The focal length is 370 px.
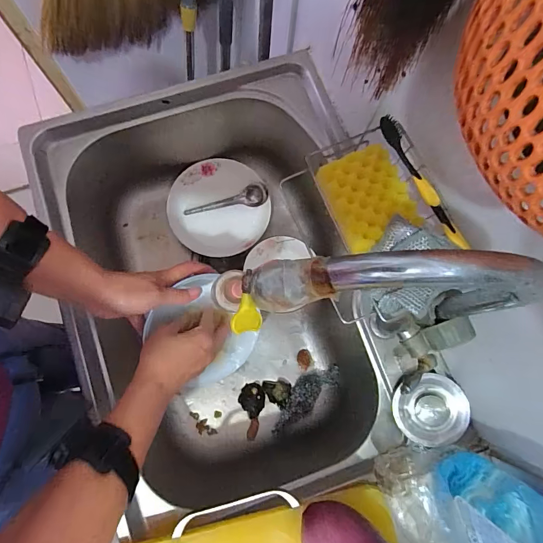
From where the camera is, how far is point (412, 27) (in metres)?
0.267

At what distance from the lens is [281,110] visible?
1.812ft

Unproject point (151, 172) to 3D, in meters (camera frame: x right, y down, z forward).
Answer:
(-0.214, -0.177, 0.646)

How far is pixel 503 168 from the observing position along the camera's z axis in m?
0.158

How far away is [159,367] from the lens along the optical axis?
37.1cm

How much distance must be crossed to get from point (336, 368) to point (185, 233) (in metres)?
0.353

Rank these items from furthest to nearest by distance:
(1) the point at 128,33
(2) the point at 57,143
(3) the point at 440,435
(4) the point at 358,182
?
(1) the point at 128,33 → (2) the point at 57,143 → (3) the point at 440,435 → (4) the point at 358,182

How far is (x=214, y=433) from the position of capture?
0.589 meters

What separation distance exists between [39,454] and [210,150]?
51.2cm

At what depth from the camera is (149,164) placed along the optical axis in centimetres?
64.1

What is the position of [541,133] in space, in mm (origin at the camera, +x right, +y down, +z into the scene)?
(96, -49, 134)

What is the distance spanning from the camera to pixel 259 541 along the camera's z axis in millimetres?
384

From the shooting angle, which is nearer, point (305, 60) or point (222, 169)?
point (305, 60)

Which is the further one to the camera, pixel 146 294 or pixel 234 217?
pixel 234 217

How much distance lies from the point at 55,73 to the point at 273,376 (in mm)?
924

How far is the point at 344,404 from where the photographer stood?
0.583 meters

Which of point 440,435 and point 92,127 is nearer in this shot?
point 440,435

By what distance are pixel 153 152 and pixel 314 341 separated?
43.2 centimetres

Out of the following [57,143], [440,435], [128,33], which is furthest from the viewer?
[128,33]

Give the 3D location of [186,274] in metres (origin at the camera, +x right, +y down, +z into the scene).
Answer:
(-0.103, 0.003, 0.440)

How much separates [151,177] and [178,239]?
4.67 inches

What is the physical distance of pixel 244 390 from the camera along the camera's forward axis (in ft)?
2.001

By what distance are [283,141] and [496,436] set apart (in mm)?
499
